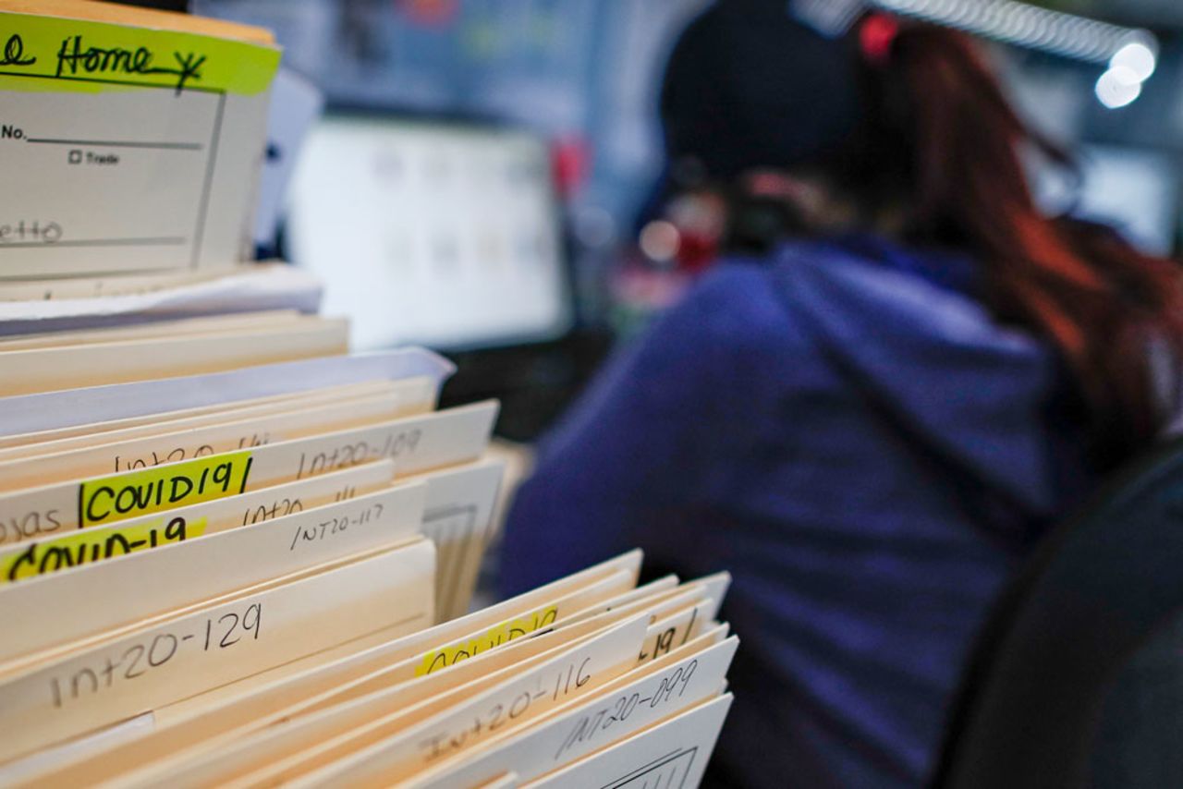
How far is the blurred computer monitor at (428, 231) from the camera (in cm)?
253.9
